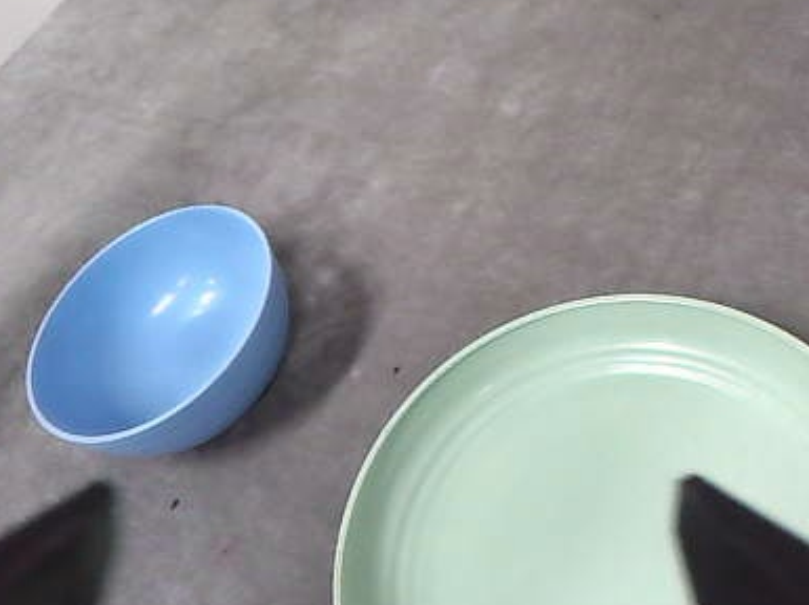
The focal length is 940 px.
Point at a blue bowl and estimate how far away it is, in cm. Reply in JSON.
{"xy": [160, 341], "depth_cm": 50.2}
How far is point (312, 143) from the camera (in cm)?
56.8
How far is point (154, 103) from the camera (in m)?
0.672
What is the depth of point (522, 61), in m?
0.530
